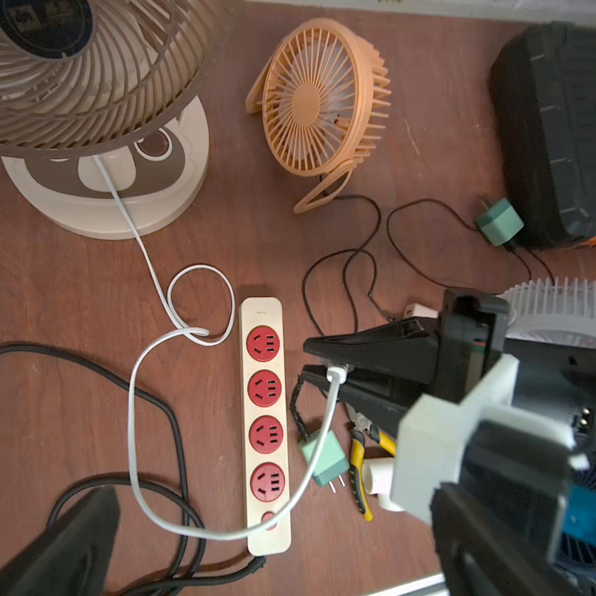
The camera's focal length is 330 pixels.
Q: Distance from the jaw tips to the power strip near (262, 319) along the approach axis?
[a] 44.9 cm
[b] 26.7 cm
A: [b] 26.7 cm
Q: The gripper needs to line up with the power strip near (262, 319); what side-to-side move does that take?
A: left: 1.6 cm
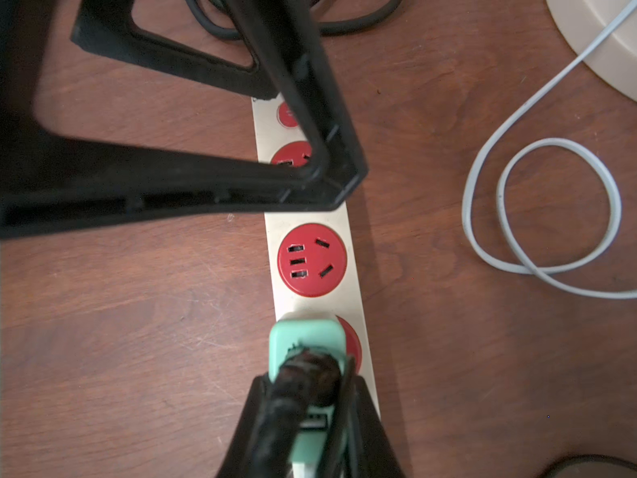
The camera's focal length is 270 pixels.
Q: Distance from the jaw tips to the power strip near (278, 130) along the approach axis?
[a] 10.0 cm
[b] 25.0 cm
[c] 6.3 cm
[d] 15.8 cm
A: [a] 10.0 cm
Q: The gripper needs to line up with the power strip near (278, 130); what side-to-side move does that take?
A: left: 1.9 cm
